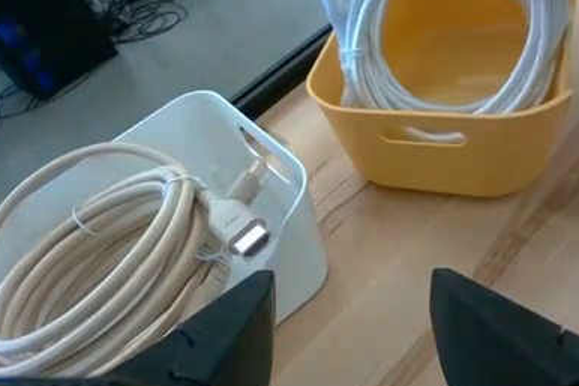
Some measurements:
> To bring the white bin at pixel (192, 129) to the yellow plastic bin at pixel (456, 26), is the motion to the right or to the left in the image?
Right.
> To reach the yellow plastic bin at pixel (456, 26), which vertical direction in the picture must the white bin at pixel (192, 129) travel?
Up.
